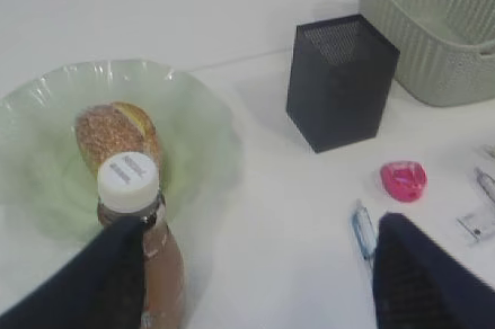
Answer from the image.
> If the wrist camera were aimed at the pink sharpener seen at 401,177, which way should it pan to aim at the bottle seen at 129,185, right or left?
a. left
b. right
a
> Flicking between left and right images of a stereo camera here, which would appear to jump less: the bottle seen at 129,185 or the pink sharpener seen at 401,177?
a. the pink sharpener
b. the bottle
a
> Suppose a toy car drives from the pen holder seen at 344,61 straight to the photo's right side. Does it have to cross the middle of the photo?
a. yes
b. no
b
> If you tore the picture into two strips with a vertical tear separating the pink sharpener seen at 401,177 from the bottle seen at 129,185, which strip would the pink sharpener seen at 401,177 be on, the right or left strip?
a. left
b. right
b
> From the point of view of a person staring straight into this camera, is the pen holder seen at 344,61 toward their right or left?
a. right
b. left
b
